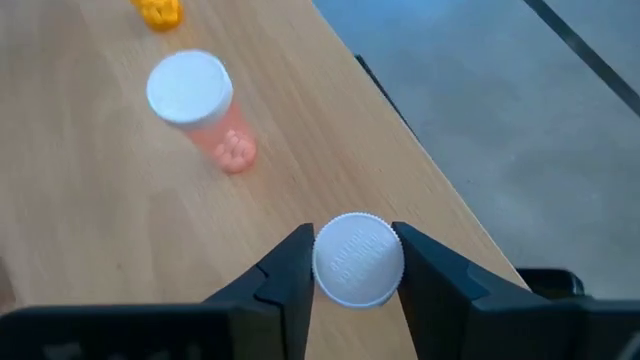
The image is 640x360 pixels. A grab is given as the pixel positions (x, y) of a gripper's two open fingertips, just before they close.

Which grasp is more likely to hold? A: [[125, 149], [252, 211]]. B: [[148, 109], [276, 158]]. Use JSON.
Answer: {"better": "B", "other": "slips"}

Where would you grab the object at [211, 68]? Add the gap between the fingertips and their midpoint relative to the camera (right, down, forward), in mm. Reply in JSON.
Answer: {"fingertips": [[162, 158], [264, 93]], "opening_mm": 49, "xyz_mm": [-45, -23, 132]}

